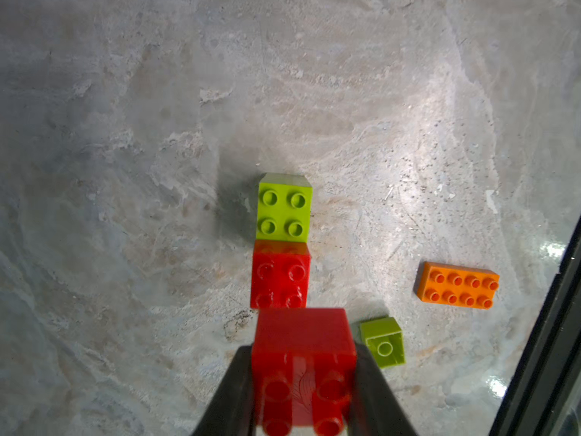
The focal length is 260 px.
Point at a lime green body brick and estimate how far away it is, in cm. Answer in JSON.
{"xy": [285, 208], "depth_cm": 17.4}
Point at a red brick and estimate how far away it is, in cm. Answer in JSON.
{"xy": [305, 344], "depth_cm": 8.0}
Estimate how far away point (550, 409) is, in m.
0.27
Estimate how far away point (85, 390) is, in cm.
24.4
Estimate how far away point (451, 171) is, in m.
0.21
